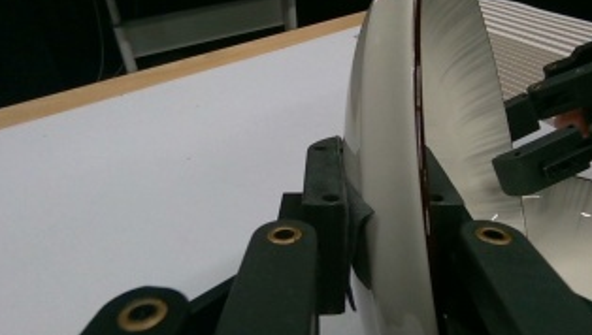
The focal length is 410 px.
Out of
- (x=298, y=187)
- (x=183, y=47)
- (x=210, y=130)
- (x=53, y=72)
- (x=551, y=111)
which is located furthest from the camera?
(x=183, y=47)

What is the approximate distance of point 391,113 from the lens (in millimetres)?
77

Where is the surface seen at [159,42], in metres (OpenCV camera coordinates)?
(-0.556, -0.515, 1.697)

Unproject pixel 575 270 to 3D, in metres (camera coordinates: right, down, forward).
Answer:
(0.160, 0.059, 0.224)

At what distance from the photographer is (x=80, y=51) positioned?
1.61m

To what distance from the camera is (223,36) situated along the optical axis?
1813mm

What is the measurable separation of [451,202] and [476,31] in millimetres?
134

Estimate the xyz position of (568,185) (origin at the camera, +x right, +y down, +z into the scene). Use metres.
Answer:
(0.166, 0.011, 0.238)

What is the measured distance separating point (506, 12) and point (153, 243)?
1.913 ft

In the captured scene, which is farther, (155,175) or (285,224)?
(155,175)

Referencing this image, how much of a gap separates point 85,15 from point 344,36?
137.4 cm

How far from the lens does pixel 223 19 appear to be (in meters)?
1.77

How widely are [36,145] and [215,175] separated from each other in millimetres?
181

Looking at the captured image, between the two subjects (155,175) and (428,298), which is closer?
(428,298)

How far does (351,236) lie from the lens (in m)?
0.08

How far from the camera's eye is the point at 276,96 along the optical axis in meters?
0.43

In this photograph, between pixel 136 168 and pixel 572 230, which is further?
pixel 136 168

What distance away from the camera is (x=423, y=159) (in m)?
0.07

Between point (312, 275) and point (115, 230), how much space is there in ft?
0.84

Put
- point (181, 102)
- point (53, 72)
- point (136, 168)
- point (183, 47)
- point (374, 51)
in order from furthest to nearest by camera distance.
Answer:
point (183, 47) > point (53, 72) > point (181, 102) > point (136, 168) > point (374, 51)

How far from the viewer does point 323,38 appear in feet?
1.78

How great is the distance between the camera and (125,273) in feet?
0.85

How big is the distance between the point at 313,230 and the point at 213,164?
273mm
